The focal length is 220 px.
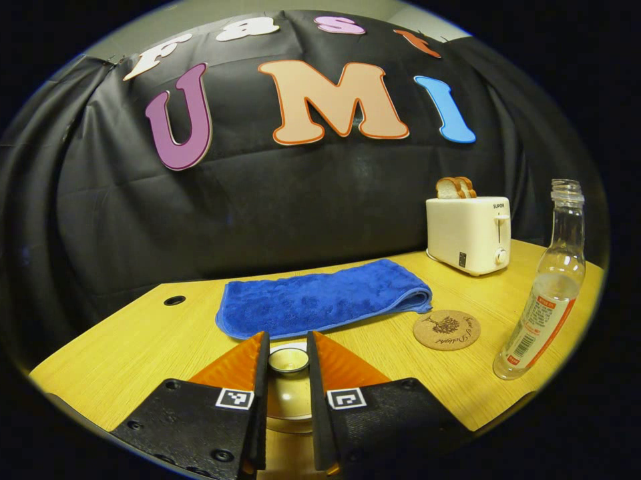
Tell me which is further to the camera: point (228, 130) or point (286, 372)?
point (228, 130)

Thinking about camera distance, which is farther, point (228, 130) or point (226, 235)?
point (226, 235)

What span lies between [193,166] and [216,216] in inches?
6.18

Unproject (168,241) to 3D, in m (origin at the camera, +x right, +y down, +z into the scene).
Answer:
(-0.406, 0.001, 0.478)

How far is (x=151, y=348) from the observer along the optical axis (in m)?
0.192

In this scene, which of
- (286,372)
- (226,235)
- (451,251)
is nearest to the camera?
(286,372)

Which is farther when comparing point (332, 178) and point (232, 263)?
point (232, 263)

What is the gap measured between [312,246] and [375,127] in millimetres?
369

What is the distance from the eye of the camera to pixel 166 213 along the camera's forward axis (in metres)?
0.459

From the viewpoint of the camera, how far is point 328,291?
32.0 cm

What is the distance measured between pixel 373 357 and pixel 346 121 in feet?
1.659

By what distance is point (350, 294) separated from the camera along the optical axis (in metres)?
0.305

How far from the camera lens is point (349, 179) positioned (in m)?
0.475

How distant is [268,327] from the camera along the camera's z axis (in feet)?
0.814

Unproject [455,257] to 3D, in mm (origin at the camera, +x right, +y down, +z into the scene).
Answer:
(282, 37, 384)

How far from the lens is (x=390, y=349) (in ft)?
0.655

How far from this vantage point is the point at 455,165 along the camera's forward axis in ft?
1.592

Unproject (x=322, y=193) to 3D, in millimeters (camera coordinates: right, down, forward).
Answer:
(7, -119, 481)

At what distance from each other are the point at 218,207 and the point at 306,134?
0.935 feet

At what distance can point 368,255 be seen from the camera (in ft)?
1.800

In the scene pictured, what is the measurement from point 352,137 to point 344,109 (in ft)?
0.268

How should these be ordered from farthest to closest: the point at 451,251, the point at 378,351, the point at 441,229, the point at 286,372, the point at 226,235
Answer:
the point at 226,235 → the point at 441,229 → the point at 451,251 → the point at 378,351 → the point at 286,372

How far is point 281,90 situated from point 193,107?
0.204m
